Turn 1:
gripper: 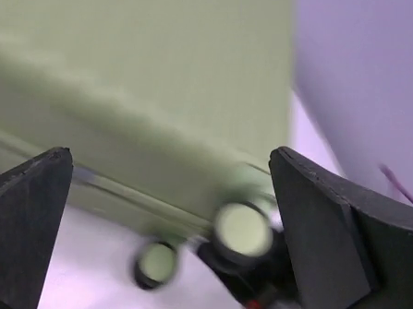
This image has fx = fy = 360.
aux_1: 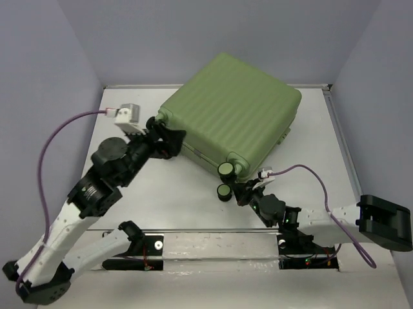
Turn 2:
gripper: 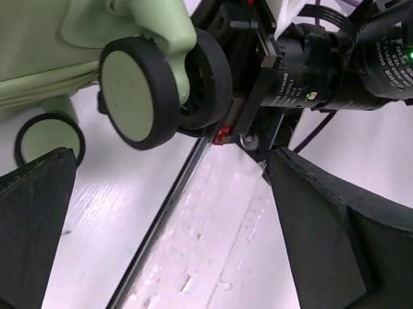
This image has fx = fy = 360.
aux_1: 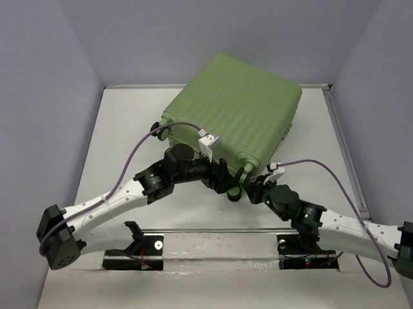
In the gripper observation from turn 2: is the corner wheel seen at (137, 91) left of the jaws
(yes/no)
yes
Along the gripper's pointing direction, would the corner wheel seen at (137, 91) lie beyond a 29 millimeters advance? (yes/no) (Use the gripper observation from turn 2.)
yes
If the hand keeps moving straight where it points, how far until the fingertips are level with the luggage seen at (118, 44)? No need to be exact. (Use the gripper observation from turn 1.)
about 172 millimeters
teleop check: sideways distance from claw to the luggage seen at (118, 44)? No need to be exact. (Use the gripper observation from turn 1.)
left 55 millimeters
